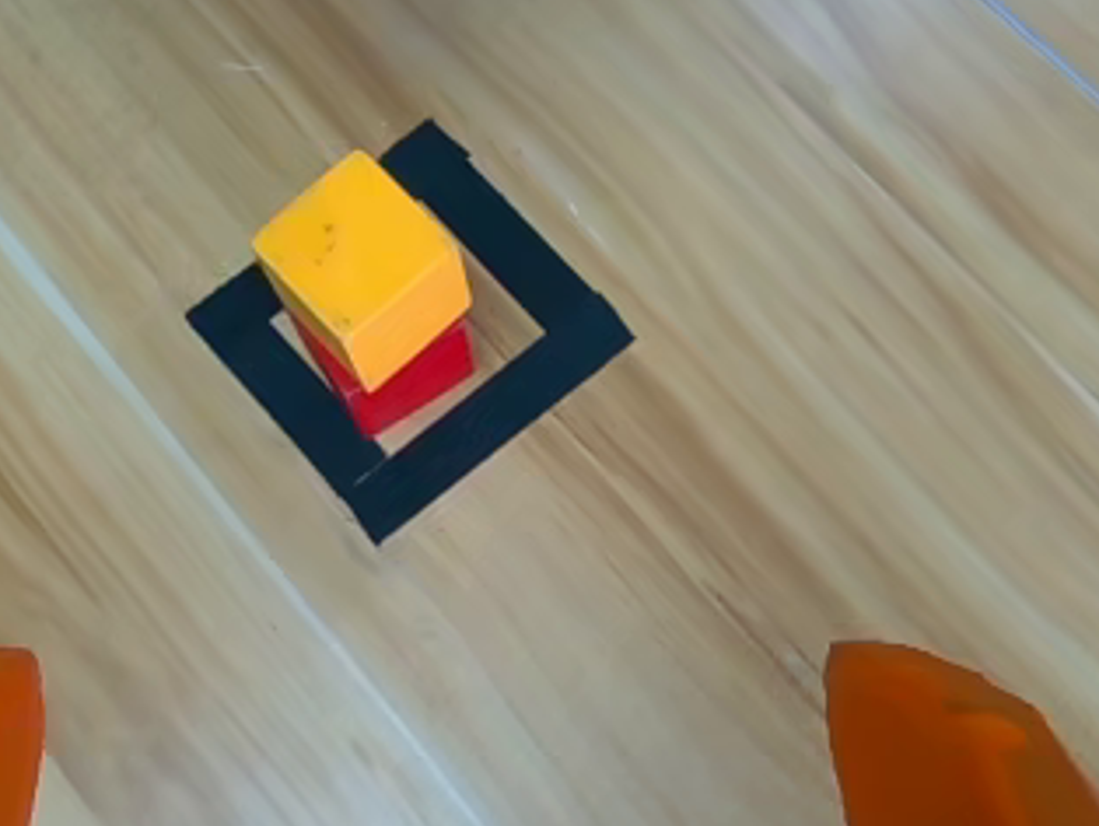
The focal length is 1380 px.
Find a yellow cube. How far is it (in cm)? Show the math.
Pixel: (362, 264)
Endpoints: (304, 197), (431, 342)
Apparent size = √((431 - 304)² + (342 - 197)²) = 193 px
True size ≈ 5.1 cm
Distance from the camera = focal length · true size / apparent size = 1380 · 5.1 / 193 = 36.5 cm
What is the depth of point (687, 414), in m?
0.417
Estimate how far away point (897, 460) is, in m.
0.404
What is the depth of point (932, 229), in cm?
41.6
